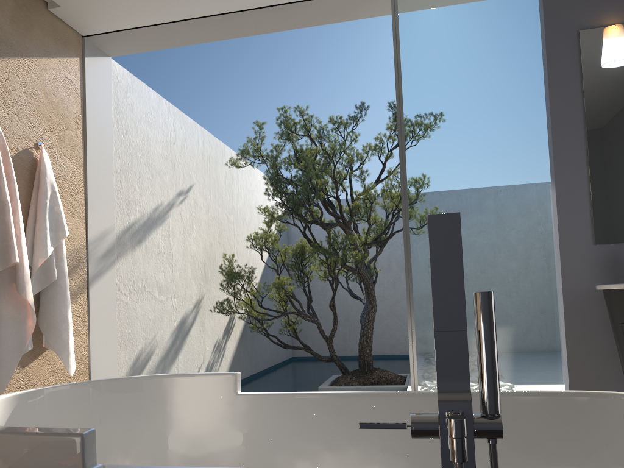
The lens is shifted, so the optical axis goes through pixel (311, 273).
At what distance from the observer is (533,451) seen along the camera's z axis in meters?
1.66

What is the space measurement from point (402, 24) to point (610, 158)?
155cm

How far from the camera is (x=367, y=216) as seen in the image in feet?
18.3

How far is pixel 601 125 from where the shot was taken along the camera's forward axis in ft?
10.2

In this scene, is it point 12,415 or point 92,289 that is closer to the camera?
point 12,415

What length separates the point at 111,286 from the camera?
165 inches

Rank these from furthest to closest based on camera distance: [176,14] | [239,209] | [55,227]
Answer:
1. [239,209]
2. [176,14]
3. [55,227]

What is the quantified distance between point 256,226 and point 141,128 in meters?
3.30

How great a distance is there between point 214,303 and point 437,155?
3.56 metres

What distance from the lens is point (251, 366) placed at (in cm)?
739

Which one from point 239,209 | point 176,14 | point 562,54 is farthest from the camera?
point 239,209

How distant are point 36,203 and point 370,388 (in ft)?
12.9

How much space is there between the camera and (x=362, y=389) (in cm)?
600

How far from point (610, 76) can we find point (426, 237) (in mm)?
1392

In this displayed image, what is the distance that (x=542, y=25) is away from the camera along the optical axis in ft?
10.8

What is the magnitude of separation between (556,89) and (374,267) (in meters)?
3.70

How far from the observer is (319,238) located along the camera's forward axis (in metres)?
9.58

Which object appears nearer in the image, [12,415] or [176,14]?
[12,415]

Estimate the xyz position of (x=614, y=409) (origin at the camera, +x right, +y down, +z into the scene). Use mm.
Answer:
(898, 404, 1600)

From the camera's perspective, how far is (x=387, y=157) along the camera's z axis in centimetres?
580

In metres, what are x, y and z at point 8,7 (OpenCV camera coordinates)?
(-1.85, -1.62, 3.29)

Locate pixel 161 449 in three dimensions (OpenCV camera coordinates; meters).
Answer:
(-0.53, 0.62, 1.90)
